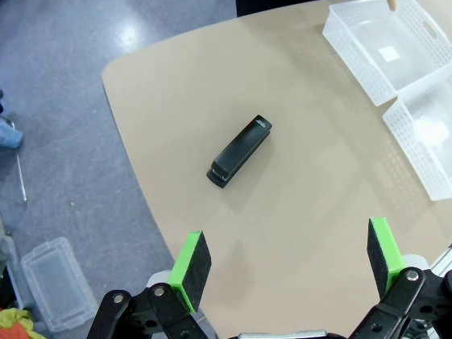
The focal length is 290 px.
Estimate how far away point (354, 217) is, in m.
0.45
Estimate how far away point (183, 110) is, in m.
0.46
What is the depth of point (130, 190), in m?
1.26
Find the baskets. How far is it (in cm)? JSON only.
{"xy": [348, 39], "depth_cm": 50.3}
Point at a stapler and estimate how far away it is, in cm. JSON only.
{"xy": [240, 150], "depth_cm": 39.5}
